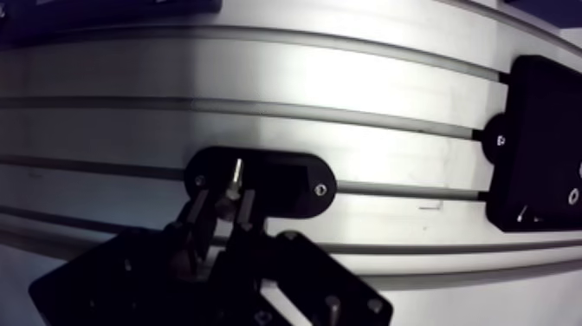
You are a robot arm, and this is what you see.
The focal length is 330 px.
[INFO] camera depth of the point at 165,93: 211 mm
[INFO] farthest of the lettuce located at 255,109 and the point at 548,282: Not in view
